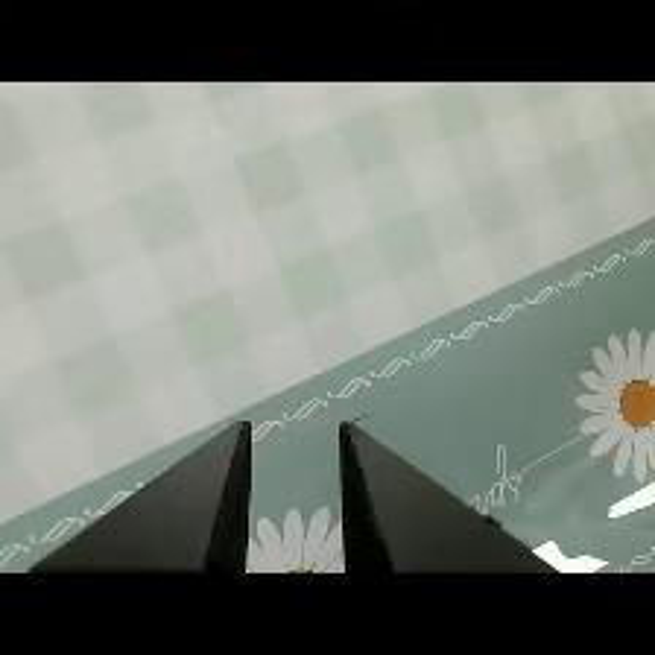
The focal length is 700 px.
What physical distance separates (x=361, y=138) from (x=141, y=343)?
212mm

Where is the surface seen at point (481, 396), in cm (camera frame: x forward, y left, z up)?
(52.4, -13.1, -4.3)

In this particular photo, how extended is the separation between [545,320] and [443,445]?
13.0 cm

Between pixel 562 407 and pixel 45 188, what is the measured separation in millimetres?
406

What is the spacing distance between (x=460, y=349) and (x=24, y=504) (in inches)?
12.36

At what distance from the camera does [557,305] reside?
54.8 centimetres

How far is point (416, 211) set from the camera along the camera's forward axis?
51.4cm

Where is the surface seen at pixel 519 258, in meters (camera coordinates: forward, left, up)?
(0.539, -0.164, 0.061)

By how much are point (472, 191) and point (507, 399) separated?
0.159 meters

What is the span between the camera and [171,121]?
461mm

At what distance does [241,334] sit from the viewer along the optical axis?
0.470 m

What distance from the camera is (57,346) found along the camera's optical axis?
43.4 cm

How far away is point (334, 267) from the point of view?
0.492 meters

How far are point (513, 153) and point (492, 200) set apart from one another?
0.138 feet

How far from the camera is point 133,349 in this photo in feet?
1.468

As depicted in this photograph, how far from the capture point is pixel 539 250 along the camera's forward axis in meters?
0.545

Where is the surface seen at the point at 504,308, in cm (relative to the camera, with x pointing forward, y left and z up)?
(53.4, -15.1, 2.3)

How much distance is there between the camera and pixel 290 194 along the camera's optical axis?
1.589 feet
